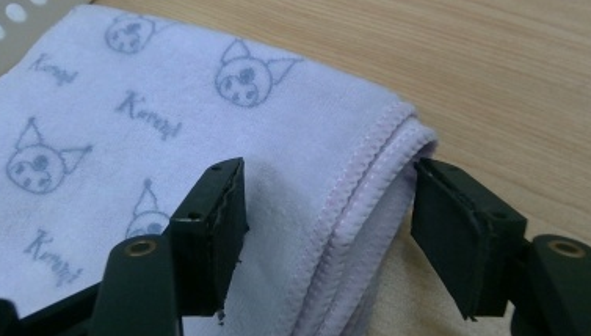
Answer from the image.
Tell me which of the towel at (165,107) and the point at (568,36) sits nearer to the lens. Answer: Pretty sure it's the towel at (165,107).
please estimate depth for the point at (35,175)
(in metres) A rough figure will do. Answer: Roughly 0.12 m from the viewpoint.
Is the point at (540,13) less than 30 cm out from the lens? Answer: Yes
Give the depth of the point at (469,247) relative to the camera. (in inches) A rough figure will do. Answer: About 3 in from the camera.
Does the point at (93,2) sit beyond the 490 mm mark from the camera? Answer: No
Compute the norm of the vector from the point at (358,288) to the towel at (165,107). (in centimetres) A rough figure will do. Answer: About 9 cm, straight-line.
